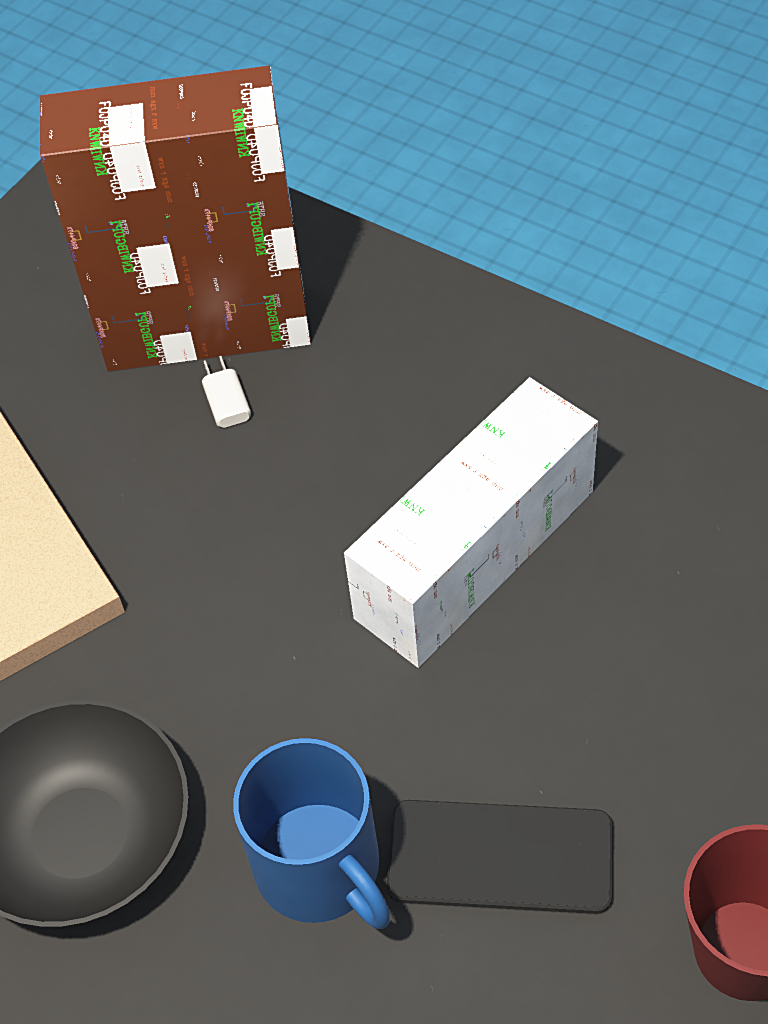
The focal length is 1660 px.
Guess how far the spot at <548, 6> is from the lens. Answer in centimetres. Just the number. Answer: 248.4
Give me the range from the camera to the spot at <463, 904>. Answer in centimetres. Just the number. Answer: 103.9
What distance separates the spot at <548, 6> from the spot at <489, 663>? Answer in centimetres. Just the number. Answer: 160.5
